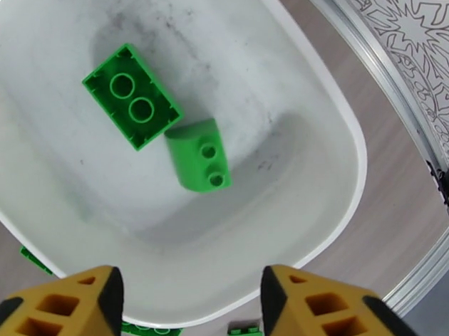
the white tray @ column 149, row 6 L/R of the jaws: left
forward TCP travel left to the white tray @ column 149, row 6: 5 inches
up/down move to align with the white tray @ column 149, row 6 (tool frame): up 3 inches
